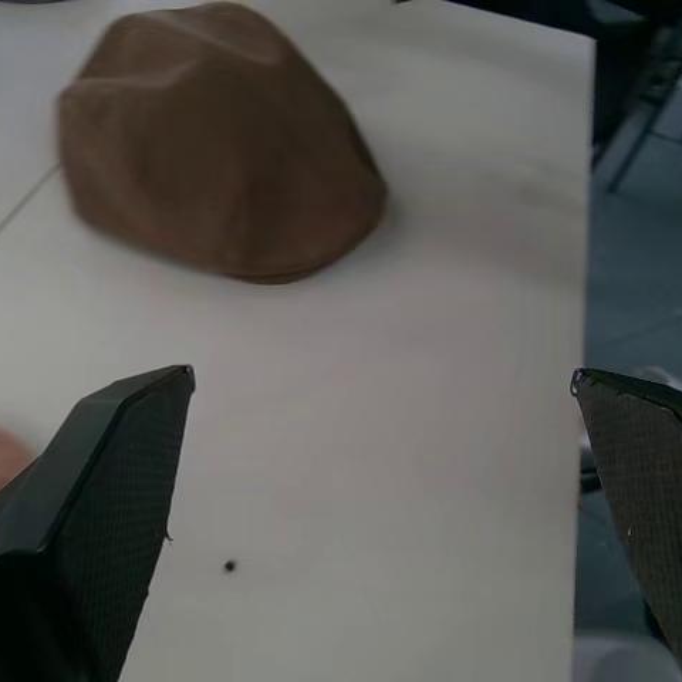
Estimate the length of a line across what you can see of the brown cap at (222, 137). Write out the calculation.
True size ≈ 21.6 cm
Endpoints: (72, 84), (384, 194)
Size in pixels = √((384 − 72)² + (194 − 84)²) = 331 px
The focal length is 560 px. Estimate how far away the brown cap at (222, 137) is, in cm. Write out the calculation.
Depth = focal length × true size / size in pixels = 560 × 21.6 / 331 = 36.5 cm
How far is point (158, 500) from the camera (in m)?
0.083
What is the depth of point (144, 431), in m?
0.079
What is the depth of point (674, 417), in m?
0.074
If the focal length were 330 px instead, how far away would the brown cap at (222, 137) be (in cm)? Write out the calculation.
Depth = focal length × true size / size in pixels = 330 × 21.6 / 331 = 21.5 cm
